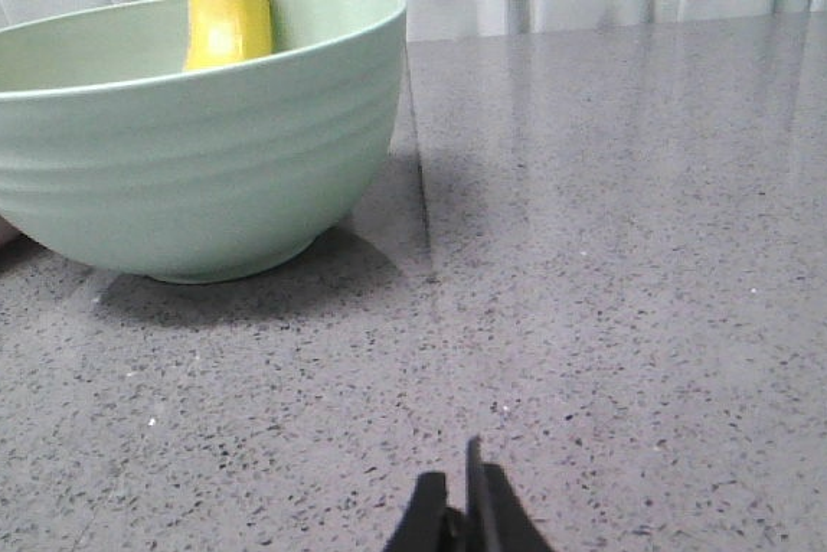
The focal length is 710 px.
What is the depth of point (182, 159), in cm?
23.1
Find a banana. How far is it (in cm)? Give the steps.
Position in the image: (228, 29)
Opposite edges: (189, 35), (271, 35)
Apparent size = 271 - 189 = 82 px
Real size: about 3.8 cm
Depth = focal length * real size / apparent size = 710 * 3.8 / 82 = 32.9 cm
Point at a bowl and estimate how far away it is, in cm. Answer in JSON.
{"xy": [139, 165], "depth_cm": 22.9}
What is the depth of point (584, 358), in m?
0.243
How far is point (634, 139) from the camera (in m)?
0.419
